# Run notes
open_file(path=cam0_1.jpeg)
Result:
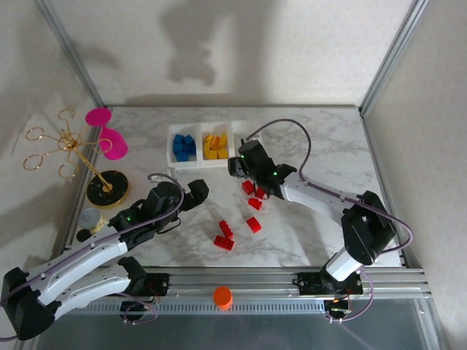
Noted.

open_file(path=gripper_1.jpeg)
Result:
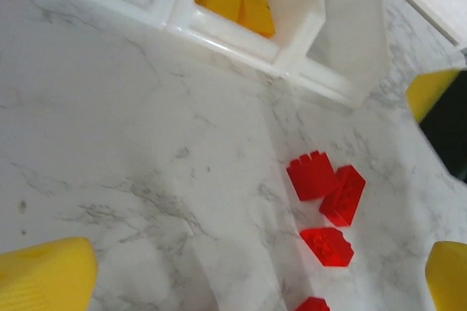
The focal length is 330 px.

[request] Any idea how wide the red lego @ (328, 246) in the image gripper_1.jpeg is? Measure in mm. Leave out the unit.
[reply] 46
